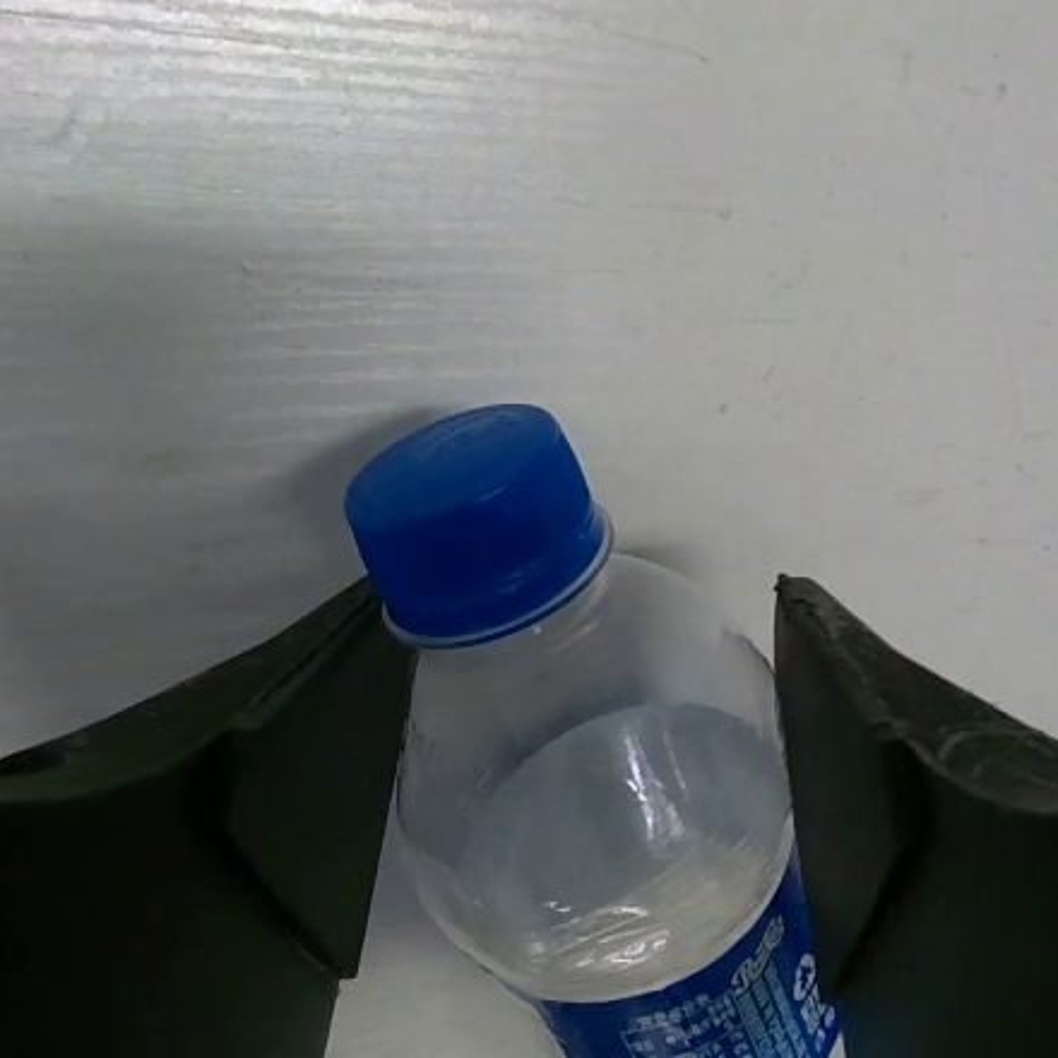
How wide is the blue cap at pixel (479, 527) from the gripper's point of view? About 0.031 m.
